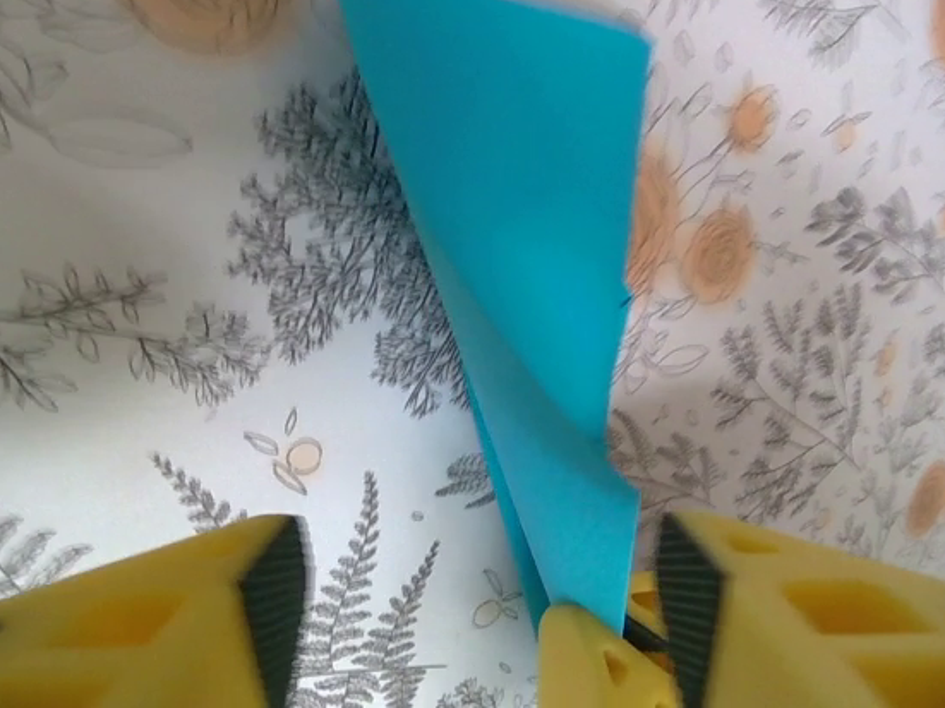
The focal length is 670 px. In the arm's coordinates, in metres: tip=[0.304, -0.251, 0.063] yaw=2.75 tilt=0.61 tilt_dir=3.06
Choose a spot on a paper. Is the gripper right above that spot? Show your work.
Paper: pixel (515, 228)
Spot straight below the gripper: (336, 411)
Error right in the image ≈ 0.039 m
Error up in the image ≈ 0.034 m
Image right, in the arm's axes = (cos(yaw), sin(yaw)) = (cos(2.75), sin(2.75)) = (-0.924, 0.382)
Image up, in the arm's axes = (-sin(yaw), cos(yaw)) = (-0.382, -0.924)
Move = error right * image right + error up * image up = 0.039 * (-0.924, 0.382) + 0.034 * (-0.382, -0.924) = (-0.049, -0.017) m
Goal = tip + move = (0.304, -0.251) + (-0.049, -0.017) = (0.255, -0.268) m
Length of the move = sqrt((-0.049)^2 + (-0.017)^2) = 0.052 m
Lined up (within 0.02 m)? 0.052 >= 0.02, so no
